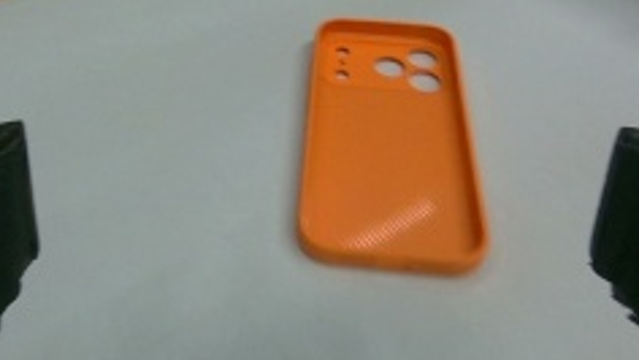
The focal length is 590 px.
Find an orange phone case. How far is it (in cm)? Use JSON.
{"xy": [393, 215], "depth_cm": 24.7}
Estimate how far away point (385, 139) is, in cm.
27.9
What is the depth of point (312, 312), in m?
0.22
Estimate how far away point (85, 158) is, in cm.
27.2
